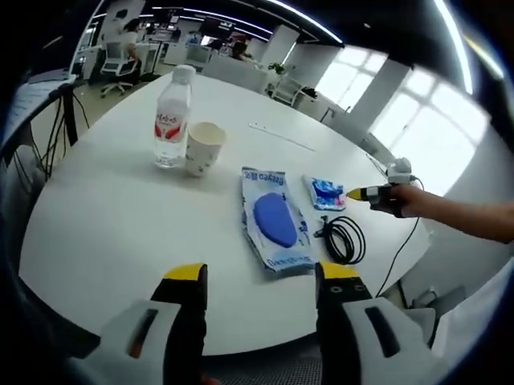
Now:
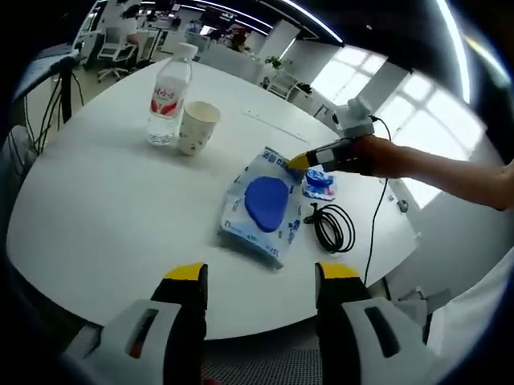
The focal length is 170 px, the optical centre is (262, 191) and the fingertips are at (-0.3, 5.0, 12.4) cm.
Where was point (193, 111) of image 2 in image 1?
[197, 135]
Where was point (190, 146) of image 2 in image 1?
[198, 168]
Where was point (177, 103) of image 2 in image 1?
[181, 126]
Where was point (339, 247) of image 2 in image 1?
[350, 259]
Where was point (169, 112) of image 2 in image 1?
[174, 136]
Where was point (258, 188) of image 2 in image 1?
[266, 205]
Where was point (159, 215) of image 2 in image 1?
[171, 238]
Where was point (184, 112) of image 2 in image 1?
[188, 136]
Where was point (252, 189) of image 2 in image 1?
[260, 206]
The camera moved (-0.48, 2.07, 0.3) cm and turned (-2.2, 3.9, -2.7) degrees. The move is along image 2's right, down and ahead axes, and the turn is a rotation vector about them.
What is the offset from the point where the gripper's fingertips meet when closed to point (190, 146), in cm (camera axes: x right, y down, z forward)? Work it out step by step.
Same point in image 1: (198, 168)
Lens distortion: too large to triangulate
Estimated depth ≈ 25.8 cm
Right of the camera ≈ -11.9 cm
Down from the camera ≈ -7.5 cm
From the fingertips = (right, down, depth) - fingertips = (-11.9, -7.5, 25.8) - (-0.3, 5.0, 12.4) = (-11.6, -12.5, 13.4) cm
Between the fingers? no
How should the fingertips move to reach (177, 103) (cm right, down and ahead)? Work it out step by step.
Same point in image 1: (181, 126)
Lens distortion: too large to triangulate
Estimated depth ≈ 20.6 cm
Right of the camera ≈ -12.6 cm
Down from the camera ≈ -13.2 cm
From the fingertips = (right, down, depth) - fingertips = (-12.6, -13.2, 20.6) - (-0.3, 5.0, 12.4) = (-12.3, -18.2, 8.2) cm
Between the fingers? no
